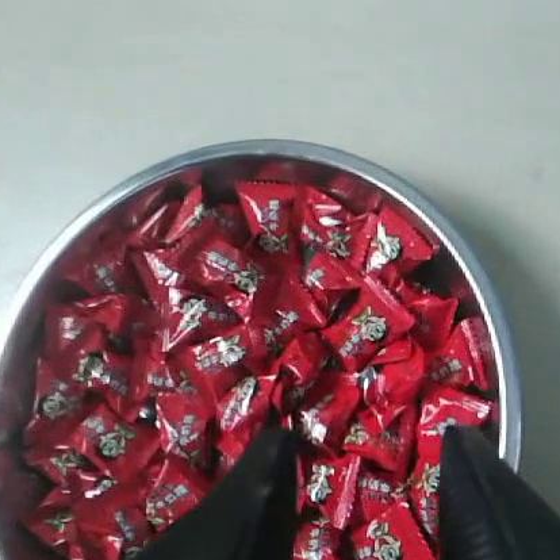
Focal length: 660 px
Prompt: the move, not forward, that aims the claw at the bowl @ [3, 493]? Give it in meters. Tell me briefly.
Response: You'd go 0.154 metres left and 0.105 metres down.

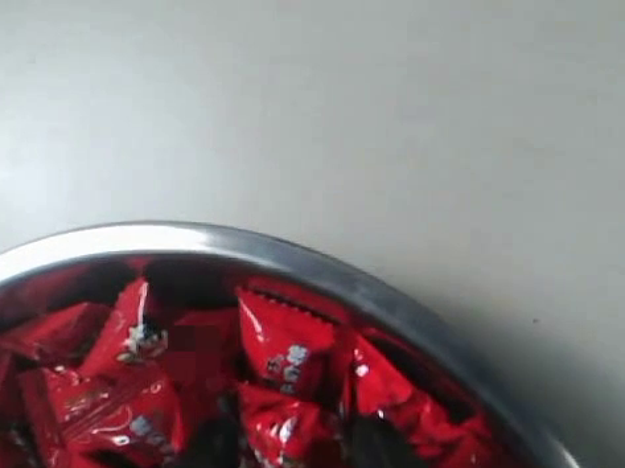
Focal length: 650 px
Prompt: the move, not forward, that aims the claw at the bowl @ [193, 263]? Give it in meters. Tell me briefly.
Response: You'd go 0.024 metres left and 0.025 metres up.

